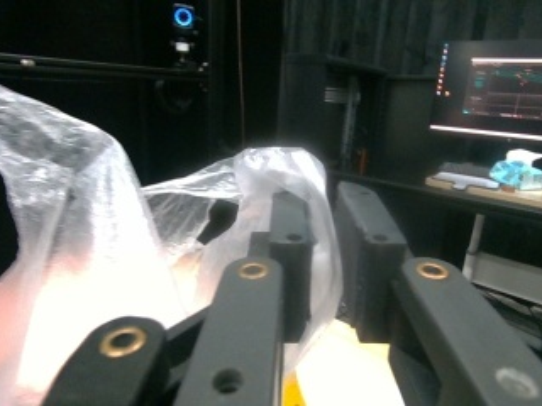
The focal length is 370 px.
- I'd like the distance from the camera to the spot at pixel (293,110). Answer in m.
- Approximately 1.620 m.
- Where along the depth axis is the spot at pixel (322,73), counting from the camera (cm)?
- Depth: 163.2 cm.
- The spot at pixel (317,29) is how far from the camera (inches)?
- About 84.4 in from the camera.
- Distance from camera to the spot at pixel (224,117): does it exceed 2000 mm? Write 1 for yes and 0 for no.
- 0
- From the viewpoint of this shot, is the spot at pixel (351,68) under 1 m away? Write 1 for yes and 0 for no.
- 0
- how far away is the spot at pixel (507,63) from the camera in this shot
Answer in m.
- I'd estimate 1.308 m.
